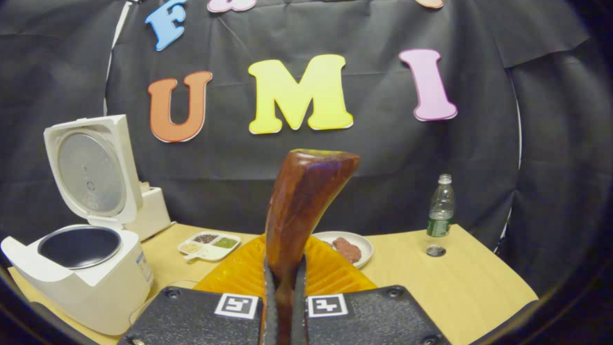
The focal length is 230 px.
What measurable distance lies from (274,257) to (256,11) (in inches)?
40.95

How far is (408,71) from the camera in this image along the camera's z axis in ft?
2.223

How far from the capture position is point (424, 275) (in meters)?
0.410

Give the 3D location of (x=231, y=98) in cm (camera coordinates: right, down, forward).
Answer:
(-28.1, -31.1, 76.1)

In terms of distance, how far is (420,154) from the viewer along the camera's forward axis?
0.715 m

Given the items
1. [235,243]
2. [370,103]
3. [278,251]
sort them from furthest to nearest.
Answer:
[370,103]
[235,243]
[278,251]

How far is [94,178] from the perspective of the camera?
29.8 cm

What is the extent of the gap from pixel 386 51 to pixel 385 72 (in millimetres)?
102

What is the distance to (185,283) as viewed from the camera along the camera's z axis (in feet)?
1.333

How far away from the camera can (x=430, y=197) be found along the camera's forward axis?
73.8 cm

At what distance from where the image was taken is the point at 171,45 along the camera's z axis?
739 millimetres

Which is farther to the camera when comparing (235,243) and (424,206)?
(424,206)

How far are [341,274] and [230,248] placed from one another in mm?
574

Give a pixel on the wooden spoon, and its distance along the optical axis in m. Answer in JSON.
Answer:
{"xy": [301, 204], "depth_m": 0.090}

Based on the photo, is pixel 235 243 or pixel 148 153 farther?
pixel 148 153

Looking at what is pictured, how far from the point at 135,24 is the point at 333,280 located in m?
1.472

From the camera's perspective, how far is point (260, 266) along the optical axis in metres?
0.108

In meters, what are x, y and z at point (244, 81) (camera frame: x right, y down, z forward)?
(-0.230, -0.387, 0.752)
